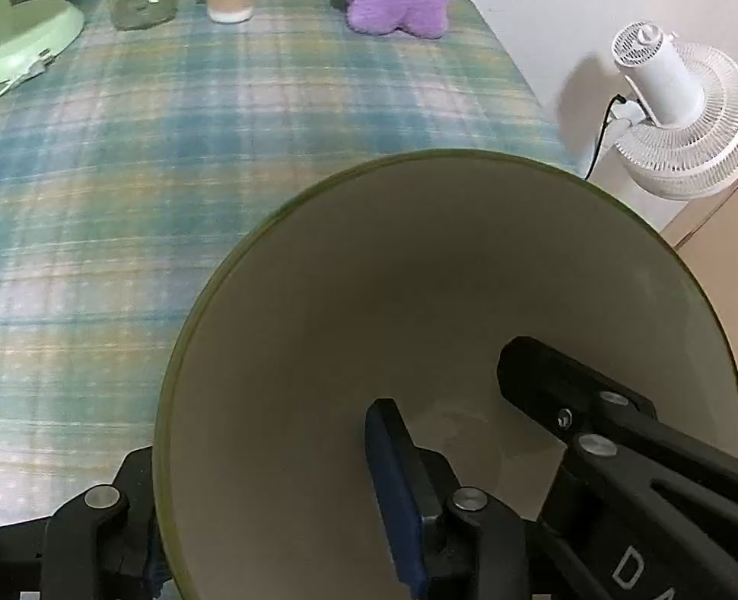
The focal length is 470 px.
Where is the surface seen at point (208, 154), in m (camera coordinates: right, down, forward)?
(-0.121, -0.112, 0.333)

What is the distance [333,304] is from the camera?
0.110 metres

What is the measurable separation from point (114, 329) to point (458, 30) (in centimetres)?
50.3

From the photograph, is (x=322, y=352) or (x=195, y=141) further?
(x=195, y=141)

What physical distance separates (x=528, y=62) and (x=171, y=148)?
63.8cm

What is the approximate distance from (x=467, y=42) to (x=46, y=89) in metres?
0.466

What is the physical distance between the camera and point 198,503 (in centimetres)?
7.2

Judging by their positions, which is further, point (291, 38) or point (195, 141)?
point (291, 38)

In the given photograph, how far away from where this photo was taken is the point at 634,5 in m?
0.586

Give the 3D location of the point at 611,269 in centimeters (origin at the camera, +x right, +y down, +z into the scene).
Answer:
(6.3, -0.7, 10.9)

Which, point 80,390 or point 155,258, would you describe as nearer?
point 80,390

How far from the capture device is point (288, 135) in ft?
1.171

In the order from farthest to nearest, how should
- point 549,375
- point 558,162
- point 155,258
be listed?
point 558,162
point 155,258
point 549,375

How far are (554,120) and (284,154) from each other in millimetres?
701

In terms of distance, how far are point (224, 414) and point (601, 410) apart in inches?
2.97

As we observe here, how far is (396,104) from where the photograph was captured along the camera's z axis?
0.401 metres

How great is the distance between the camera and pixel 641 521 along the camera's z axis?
49 mm

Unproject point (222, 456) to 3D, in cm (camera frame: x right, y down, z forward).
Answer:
(-2.8, 3.1, 8.4)

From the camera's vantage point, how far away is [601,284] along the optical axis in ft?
0.368

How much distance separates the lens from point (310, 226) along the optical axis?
0.095 meters

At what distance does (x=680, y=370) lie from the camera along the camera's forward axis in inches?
3.89

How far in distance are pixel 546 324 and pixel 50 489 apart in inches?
10.25

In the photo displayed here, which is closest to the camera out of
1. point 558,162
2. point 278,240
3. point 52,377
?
point 278,240
